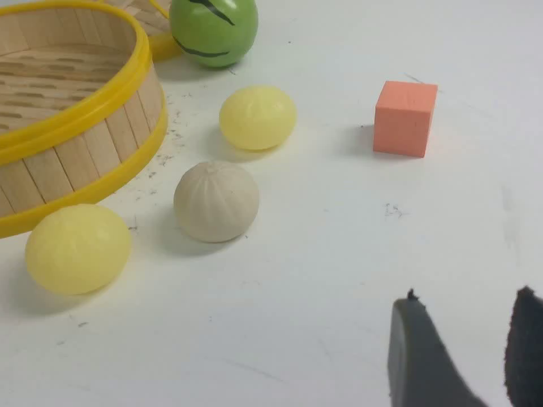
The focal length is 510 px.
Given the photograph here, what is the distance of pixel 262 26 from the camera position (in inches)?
20.34

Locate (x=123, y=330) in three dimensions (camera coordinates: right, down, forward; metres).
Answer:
(-0.078, 0.067, 0.269)

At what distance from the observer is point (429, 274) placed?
277mm

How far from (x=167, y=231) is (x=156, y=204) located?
28 mm

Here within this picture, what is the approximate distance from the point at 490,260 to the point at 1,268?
11.17 inches

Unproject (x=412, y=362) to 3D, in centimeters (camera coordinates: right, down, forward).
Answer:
(2.4, 2.7, 8.8)

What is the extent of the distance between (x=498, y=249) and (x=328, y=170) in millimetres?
116

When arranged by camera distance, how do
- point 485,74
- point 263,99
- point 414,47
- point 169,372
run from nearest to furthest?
point 169,372
point 263,99
point 485,74
point 414,47

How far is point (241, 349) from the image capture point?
0.26 metres

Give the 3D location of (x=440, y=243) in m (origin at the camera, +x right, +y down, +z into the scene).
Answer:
(0.096, 0.023, 0.292)

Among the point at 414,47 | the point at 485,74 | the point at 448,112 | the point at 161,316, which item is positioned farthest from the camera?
the point at 414,47

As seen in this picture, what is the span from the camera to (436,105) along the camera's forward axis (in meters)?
0.39

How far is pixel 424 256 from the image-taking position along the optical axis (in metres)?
0.29

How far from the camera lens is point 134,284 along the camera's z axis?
11.47 inches

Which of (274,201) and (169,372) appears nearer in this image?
(169,372)

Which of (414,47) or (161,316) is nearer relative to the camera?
(161,316)

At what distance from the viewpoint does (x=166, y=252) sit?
30.7cm

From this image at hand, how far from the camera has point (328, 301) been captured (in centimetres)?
27.1

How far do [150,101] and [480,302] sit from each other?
0.25m

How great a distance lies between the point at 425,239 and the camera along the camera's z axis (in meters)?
0.29

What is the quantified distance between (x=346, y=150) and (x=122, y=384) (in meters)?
0.21

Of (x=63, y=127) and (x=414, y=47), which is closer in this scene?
(x=63, y=127)

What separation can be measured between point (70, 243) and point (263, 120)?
148mm
